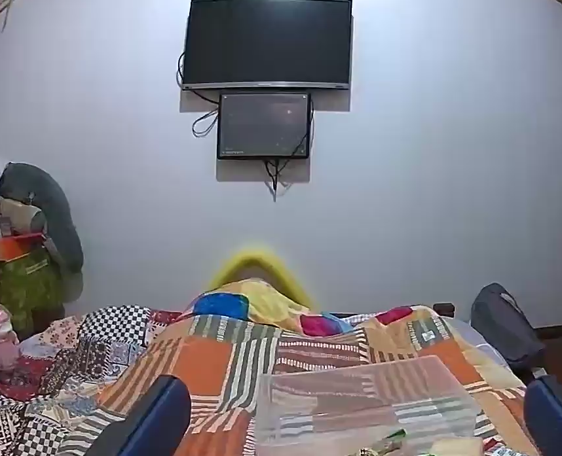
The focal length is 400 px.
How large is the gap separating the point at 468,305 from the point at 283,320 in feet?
4.100

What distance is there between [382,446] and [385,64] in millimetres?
1689

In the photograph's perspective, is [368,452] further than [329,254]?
No

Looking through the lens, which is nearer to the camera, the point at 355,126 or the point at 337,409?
the point at 337,409

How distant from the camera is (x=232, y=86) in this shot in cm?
163.5

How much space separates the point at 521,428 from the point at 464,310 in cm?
157.8

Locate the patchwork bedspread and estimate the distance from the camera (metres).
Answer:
[228, 364], 0.797 metres

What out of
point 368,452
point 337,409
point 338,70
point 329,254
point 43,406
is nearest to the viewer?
point 368,452

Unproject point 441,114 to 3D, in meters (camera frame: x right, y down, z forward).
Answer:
(0.720, -0.544, 1.712)

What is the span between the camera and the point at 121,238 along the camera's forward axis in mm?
1791

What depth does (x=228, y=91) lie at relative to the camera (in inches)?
65.09

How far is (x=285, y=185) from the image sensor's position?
1.764m

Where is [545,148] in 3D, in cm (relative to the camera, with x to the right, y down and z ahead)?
(133.1, -44.4, 172.1)

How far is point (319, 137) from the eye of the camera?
173.4 cm

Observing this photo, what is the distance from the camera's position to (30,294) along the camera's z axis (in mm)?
1469

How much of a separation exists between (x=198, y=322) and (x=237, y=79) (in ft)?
3.617

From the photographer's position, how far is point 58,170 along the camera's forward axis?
5.718ft

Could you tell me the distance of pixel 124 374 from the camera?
2.446 feet

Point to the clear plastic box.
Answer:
(363, 409)
